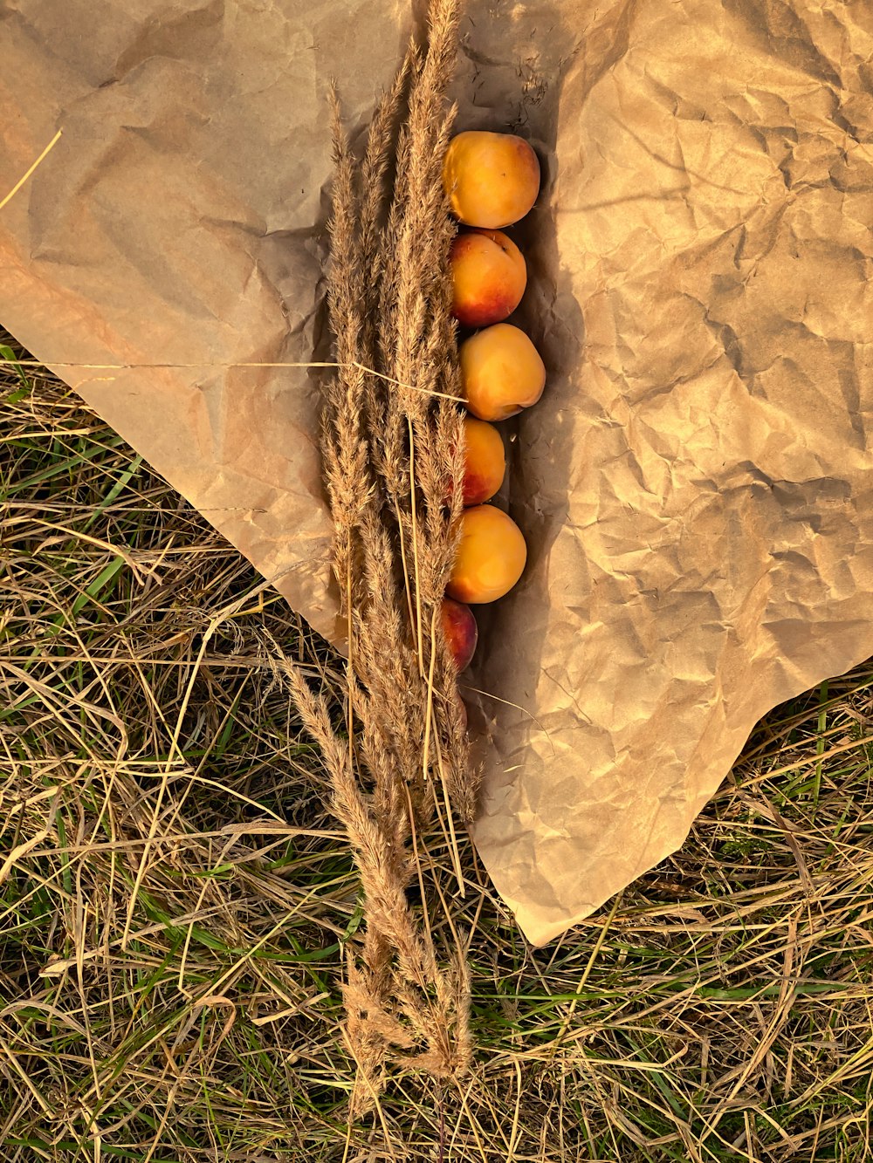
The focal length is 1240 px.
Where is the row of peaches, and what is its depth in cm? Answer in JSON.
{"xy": [489, 364], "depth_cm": 79.8}
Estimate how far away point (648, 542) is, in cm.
80.4
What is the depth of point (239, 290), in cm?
79.3
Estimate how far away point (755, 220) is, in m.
0.774
